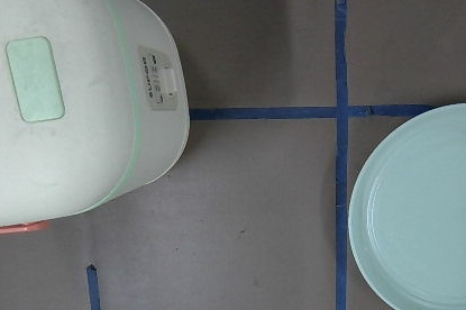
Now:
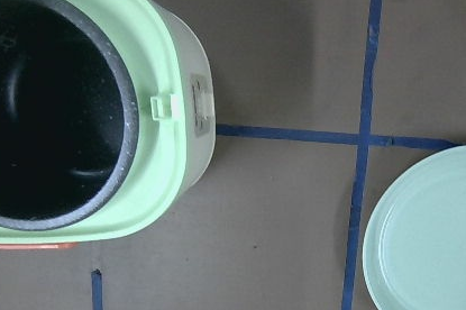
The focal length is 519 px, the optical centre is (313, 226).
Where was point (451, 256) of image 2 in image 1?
[445, 227]
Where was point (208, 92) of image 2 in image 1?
[170, 69]
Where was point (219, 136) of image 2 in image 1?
[196, 121]
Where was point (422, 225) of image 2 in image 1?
[411, 195]
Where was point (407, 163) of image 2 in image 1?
[387, 131]
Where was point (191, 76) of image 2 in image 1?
[140, 48]
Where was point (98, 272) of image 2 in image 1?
[92, 267]
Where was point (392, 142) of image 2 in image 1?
[371, 111]
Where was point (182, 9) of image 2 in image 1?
out of view
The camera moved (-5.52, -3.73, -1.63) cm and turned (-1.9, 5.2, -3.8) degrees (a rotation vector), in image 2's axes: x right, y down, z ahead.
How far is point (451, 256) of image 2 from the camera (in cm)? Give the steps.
Match in image 1: (445, 227)
Lens distortion: small
Corrected for the turn = (445, 227) rotated by (1.9, -5.2, 3.8) degrees = (396, 217)
Parallax in x = 396 - 451 = -55 px
Pixels from centre = 396 - 313 = 83 px
Depth = (focal length * move right - pixels from centre * move ahead) / parallax = (519 * (-5.52) - 83 * (-1.63)) / (-55) = (-2864.88 - (-135.29)) / (-55) = -2729.59 / (-55) = 49.6 cm
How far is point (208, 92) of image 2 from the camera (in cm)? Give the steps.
Match in image 1: (170, 69)
Lens distortion: small
Corrected for the turn = (170, 69) rotated by (1.9, -5.2, 3.8) degrees = (128, 34)
Parallax in x = 128 - 208 = -80 px
Pixels from centre = 128 - 313 = -185 px
Depth = (focal length * move right - pixels from centre * move ahead) / parallax = (519 * (-5.52) - (-185) * (-1.63)) / (-80) = (-2864.88 - 301.55) / (-80) = -3166.43 / (-80) = 39.6 cm
